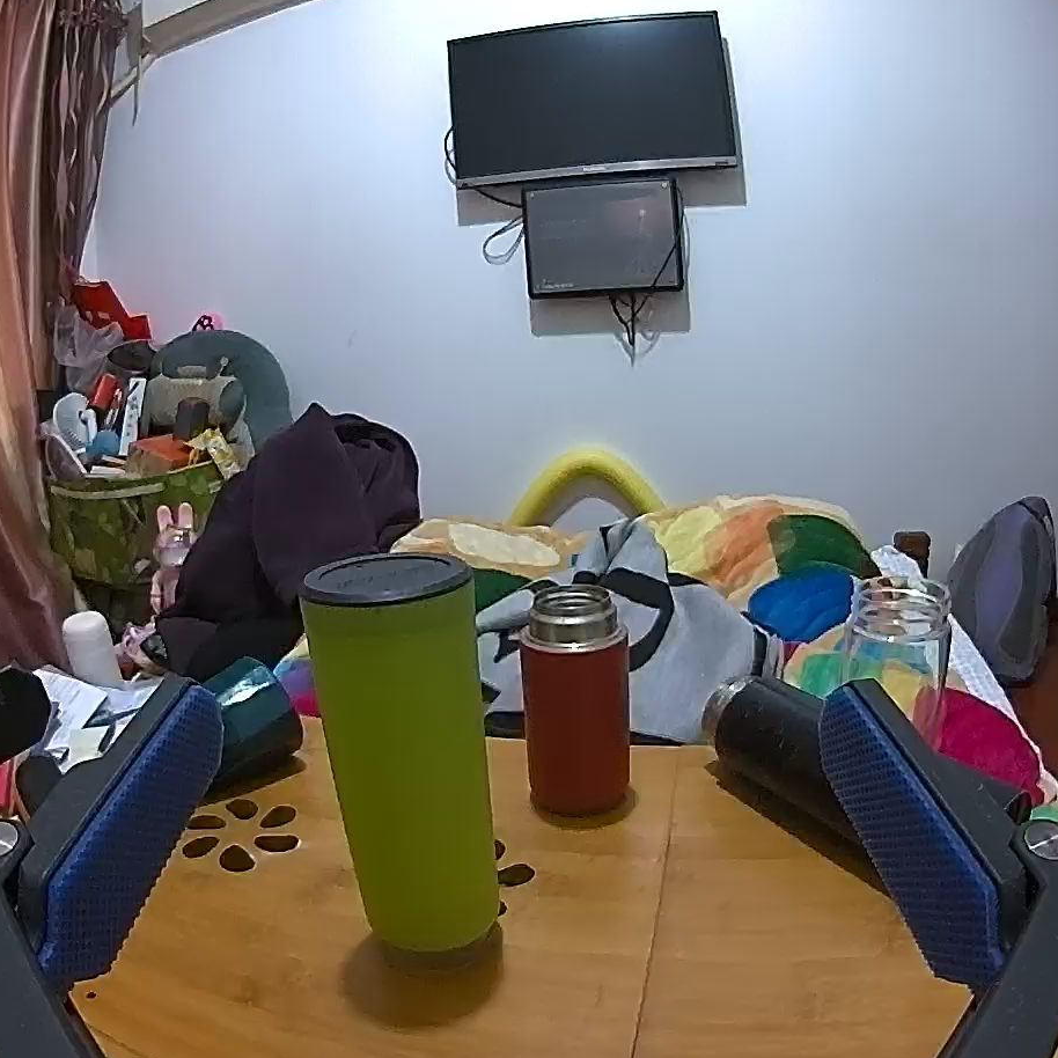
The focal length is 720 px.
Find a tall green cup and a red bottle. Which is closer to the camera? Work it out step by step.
Tall green cup: at (391, 640), depth: about 23.6 cm
Red bottle: at (578, 740), depth: about 37.8 cm
Compare the depths: 23.6 < 37.8
Answer: tall green cup
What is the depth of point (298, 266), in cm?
200.8
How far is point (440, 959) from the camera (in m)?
0.272
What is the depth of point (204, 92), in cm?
194.8
